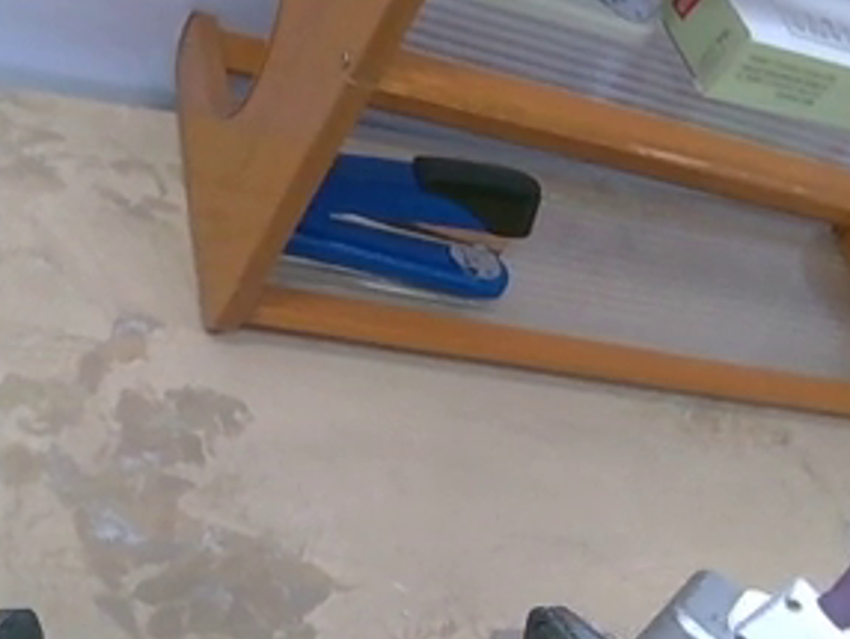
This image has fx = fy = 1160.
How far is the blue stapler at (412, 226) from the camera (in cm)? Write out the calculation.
True size: about 6.5 cm
Edge pixels: (402, 290), (423, 158)
Apparent size = sqrt((423 - 402)^2 + (290 - 158)^2) = 134 px
Depth = focal length * true size / apparent size = 1160 * 6.5 / 134 = 56.3 cm
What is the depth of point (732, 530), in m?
0.594
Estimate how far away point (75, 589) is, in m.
0.423
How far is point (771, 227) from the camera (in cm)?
77.7
